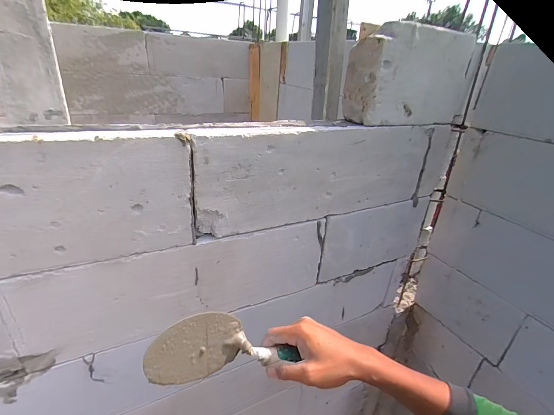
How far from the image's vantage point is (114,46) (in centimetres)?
138.6

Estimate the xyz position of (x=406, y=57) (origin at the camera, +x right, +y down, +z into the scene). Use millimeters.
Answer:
(255, -295, 581)

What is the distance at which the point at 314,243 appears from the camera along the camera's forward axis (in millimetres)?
686

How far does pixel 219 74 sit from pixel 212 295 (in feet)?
4.551

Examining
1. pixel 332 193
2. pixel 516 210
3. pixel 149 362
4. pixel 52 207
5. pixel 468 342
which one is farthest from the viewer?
pixel 468 342

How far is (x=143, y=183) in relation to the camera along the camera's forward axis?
0.457 meters

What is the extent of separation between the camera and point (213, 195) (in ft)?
1.702

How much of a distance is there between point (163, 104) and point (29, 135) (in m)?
1.330

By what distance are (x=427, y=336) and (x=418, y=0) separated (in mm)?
1086

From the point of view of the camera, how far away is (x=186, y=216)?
0.510m

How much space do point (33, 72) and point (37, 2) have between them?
9.0cm

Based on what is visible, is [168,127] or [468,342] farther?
[468,342]

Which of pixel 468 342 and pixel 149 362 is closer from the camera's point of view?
pixel 149 362

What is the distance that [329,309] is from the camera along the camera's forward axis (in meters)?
0.828

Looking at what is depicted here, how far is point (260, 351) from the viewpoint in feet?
1.345

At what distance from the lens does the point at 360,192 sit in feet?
2.264

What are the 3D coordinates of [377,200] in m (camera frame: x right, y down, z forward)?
(0.244, -0.018, 0.722)

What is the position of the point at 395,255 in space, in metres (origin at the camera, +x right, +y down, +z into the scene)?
(0.346, 0.139, 0.864)

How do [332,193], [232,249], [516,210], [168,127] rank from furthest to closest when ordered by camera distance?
[516,210] > [332,193] > [232,249] > [168,127]

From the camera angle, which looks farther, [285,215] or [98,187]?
[285,215]

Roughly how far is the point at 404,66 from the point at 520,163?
0.319m

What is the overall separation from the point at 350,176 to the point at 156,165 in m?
0.397

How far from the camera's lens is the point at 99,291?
50.2cm
